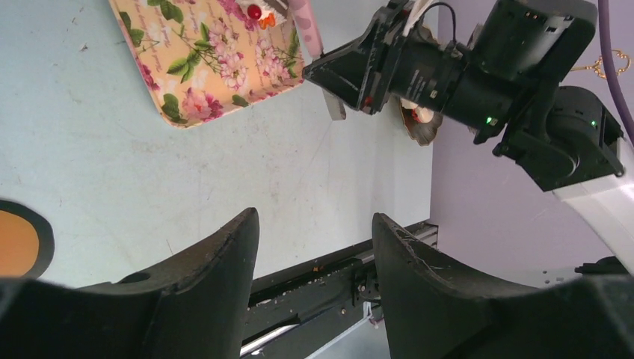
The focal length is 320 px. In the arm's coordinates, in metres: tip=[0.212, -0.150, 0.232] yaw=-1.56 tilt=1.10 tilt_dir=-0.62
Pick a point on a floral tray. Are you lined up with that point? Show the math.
Floral tray: pixel (217, 63)
Spot straight below the gripper: (132, 186)
Offset right in the picture: about 0.089 m
Offset up in the picture: about 0.128 m
Picture right, in the arm's axes = (cos(yaw), sin(yaw)) = (cos(-1.56), sin(-1.56)) = (0.011, -1.000)
Picture up, in the arm's axes = (-sin(yaw), cos(yaw)) = (1.000, 0.011)
Move = offset right * picture right + offset up * picture up = 0.089 * (0.011, -1.000) + 0.128 * (1.000, 0.011) = (0.129, -0.088) m
Target = tip + move = (0.212, -0.150) + (0.129, -0.088) = (0.341, -0.238) m
Distance to move = sqrt(0.129^2 + (-0.088)^2) = 0.156 m
Lined up (within 0.02 m)? 0.156 >= 0.02, so no
